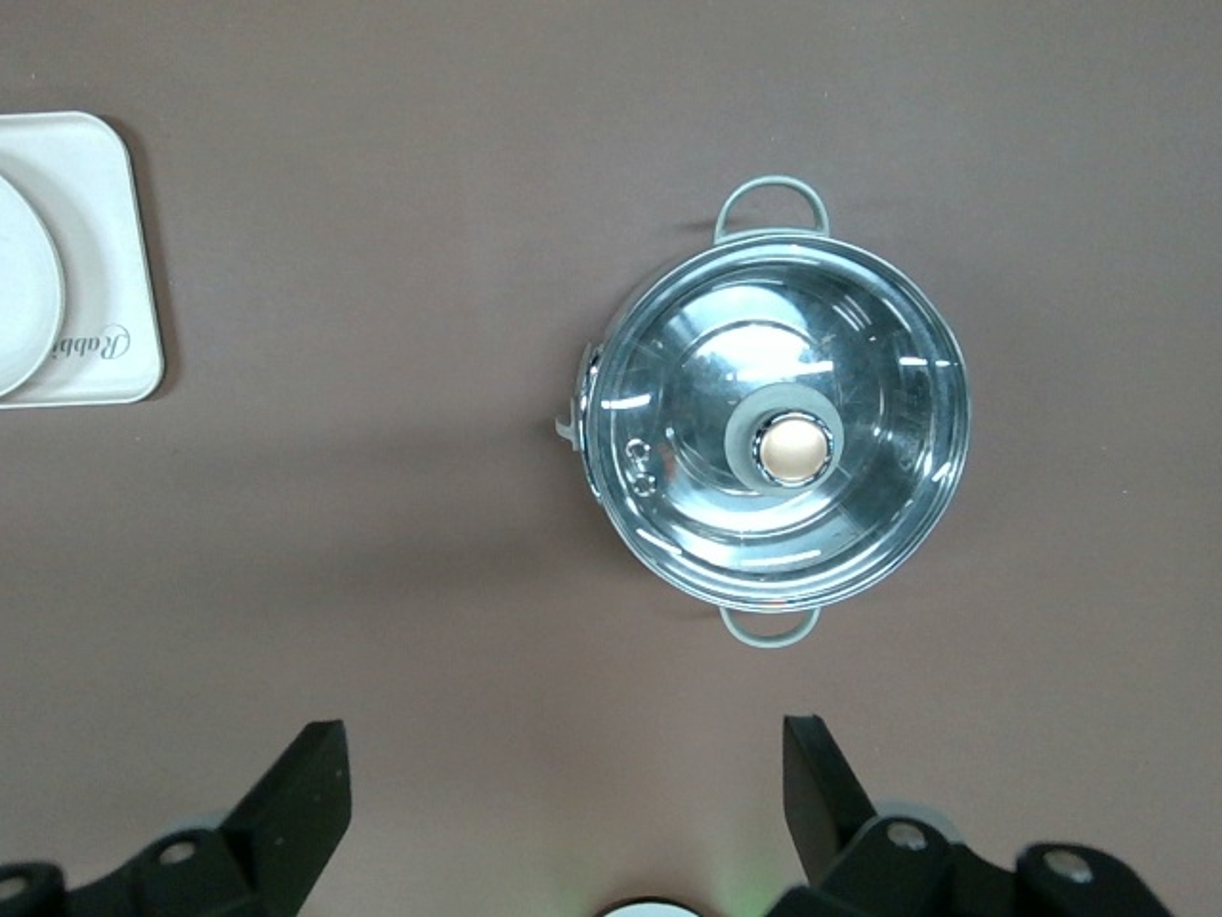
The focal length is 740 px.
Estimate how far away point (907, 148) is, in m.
0.545
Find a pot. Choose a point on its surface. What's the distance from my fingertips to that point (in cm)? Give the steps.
Where the fingertips would meet: pixel (567, 730), depth ≈ 16.4 cm
Pot: pixel (770, 421), depth ≈ 41.9 cm
Forward = object depth - fingertip depth = 41.9 - 16.4 = 25.5 cm
Right of the fingertips ≈ 9.8 cm
Down from the fingertips ≈ -8.3 cm
Total distance = √(forward² + right² + down²) = √(25.5² + 9.8² + (-8.3)²) = 28.6 cm
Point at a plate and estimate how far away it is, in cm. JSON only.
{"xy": [31, 277], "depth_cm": 57.8}
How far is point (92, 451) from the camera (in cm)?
61.0
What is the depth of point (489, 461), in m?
0.603
